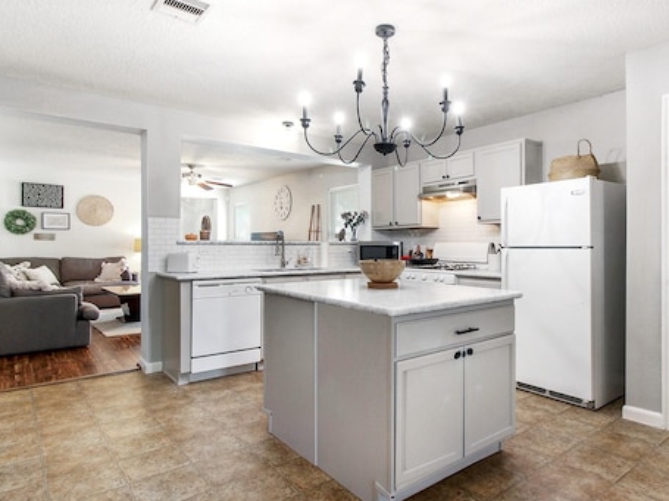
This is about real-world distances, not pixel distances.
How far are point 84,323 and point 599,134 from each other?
18.3 feet

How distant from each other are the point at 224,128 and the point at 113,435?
2.90 meters

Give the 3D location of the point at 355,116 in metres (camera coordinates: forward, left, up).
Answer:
(4.43, -0.22, 1.32)

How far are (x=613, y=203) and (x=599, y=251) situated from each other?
0.44 m

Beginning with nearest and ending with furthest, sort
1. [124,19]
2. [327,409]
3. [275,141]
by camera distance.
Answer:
[327,409]
[124,19]
[275,141]

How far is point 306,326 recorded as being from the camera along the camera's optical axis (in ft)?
7.65

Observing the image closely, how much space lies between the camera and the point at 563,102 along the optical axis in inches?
148

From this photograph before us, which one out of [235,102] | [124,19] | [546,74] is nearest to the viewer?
[124,19]

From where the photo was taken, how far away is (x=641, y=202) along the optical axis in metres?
2.70

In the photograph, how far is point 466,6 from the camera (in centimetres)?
233

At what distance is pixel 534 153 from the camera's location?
3.99 metres

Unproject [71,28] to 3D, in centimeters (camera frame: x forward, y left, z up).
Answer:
(280, 153, 131)

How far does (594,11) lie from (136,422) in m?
3.65

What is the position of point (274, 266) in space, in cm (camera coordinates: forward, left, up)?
(495, 63, -18)

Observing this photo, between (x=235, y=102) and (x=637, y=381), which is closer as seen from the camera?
(x=637, y=381)

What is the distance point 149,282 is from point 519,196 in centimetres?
326

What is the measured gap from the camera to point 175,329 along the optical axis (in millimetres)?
3821

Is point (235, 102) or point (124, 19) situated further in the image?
point (235, 102)

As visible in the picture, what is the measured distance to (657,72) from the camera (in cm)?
264

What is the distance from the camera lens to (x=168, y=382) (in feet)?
12.7

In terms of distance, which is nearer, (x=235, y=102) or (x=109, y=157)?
(x=235, y=102)

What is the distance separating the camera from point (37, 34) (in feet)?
9.50

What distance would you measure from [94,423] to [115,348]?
2.29 meters
